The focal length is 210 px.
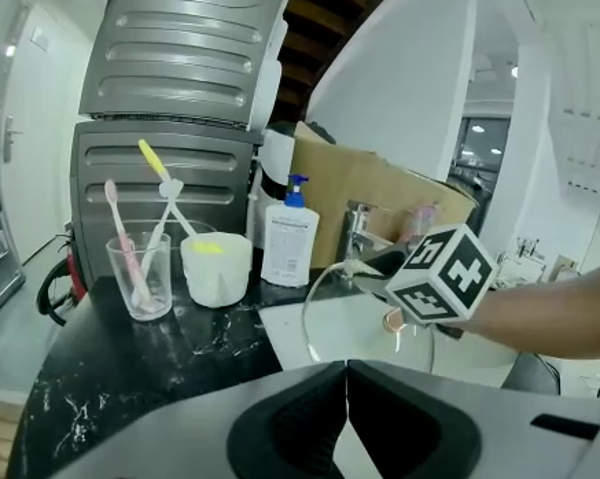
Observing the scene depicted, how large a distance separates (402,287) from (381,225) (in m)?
0.357

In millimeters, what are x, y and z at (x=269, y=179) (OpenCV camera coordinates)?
(-193, -377, 1305)

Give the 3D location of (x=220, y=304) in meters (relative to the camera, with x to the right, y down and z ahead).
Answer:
(-0.118, 0.091, 0.291)

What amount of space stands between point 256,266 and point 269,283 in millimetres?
72

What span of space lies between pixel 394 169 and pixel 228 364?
1.623ft

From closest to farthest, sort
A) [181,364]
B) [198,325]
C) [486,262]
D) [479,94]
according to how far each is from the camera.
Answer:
1. [486,262]
2. [181,364]
3. [198,325]
4. [479,94]

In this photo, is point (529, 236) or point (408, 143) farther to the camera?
point (529, 236)

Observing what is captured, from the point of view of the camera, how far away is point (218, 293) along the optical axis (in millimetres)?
283

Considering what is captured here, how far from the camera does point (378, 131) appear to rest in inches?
46.91

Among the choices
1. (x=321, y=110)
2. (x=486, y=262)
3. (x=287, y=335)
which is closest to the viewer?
(x=486, y=262)

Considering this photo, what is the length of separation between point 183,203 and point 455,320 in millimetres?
653

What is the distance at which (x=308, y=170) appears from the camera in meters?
0.694

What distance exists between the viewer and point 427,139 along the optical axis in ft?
2.866

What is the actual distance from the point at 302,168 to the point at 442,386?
0.748m

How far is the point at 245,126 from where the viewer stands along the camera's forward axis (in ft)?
1.856

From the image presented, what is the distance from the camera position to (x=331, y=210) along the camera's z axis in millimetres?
568

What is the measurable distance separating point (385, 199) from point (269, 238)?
0.299 metres

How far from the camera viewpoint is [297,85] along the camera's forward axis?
5.948 ft

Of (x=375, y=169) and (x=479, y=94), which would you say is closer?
(x=375, y=169)

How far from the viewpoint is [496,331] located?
137mm

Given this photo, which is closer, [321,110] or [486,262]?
[486,262]

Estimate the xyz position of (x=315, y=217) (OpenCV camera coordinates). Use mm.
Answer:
(26, -39, 366)

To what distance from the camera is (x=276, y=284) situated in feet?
1.276
